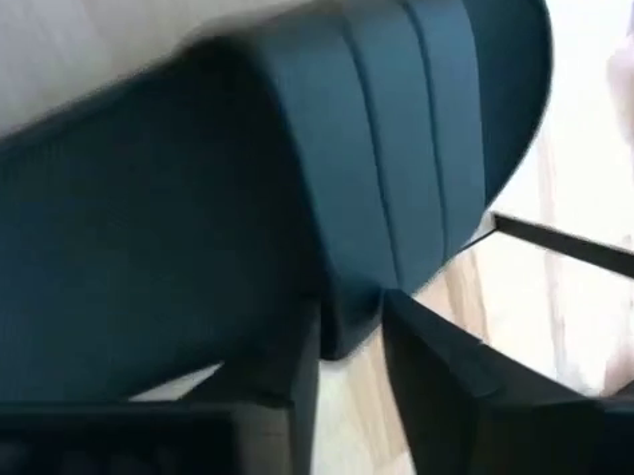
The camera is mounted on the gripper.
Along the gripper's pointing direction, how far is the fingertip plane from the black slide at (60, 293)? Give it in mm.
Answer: Around 14 mm forward.
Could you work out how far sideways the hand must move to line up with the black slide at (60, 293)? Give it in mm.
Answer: It's 85 mm left.
